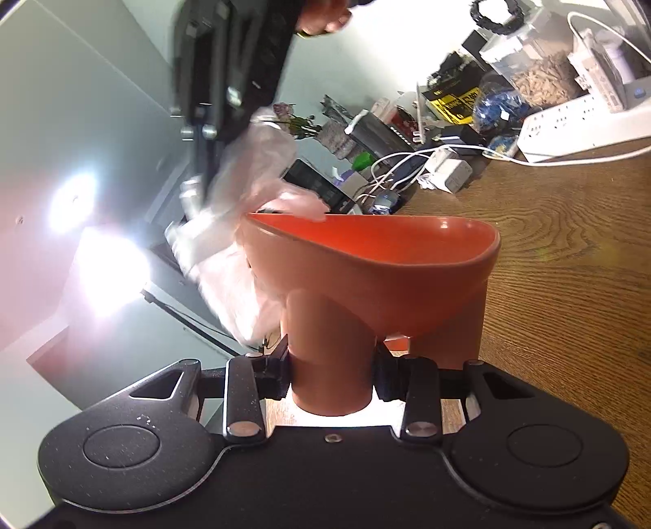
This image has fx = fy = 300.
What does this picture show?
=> A tilted view past a black gripper shows an orange-pink container, a crumpled piece of clear plastic held by another black robot part, and a cluttered wooden table behind them.
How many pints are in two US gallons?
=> 16 pints
Need depth of the spot at pixel [105, 200] from the camera. No need to be exact.
=> Looks like 302cm.
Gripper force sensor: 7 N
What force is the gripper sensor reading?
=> 7 N
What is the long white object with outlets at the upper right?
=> It is a power strip.
From where the camera stands, is the spot at pixel [372, 48] or the spot located at [444, 167] closer?
=> That's the spot located at [444, 167].
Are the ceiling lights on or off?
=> They are on.
distance from camera to the wooden table located at [570, 285]? No need to be exact.
=> That's 21cm.
Are the camera and the spot at pixel [527, 208] separated by more than 70cm? Yes or no?
=> no
